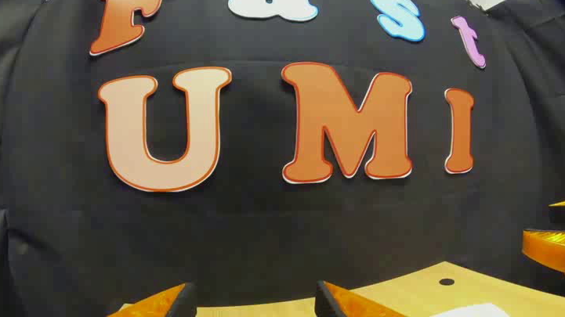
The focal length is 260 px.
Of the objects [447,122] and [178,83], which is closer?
[178,83]

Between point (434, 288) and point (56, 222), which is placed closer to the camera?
point (56, 222)

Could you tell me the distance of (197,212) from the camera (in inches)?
20.53

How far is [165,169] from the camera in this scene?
1.642 feet

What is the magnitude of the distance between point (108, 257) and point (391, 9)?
1.143 m

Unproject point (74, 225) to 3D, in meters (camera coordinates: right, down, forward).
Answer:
(-0.523, 0.186, 0.453)

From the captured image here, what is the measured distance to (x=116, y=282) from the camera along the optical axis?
0.475 meters

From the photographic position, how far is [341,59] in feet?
1.873

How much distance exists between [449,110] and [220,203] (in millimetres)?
742

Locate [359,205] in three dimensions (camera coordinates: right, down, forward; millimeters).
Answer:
(191, 127, 587)

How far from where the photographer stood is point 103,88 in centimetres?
47.1

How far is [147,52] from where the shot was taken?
0.489 m

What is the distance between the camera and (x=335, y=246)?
57.8cm

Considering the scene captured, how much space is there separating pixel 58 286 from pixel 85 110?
53.7 centimetres

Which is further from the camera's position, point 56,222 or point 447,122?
point 447,122

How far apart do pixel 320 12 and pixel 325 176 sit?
0.491m

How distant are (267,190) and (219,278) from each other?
276 mm

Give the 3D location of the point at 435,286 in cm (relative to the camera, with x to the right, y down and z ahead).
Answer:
(54.3, 47.0, 63.4)

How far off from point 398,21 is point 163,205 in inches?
34.61

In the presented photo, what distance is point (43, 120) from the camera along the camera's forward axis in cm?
42.4

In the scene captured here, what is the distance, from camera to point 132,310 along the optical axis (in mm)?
83
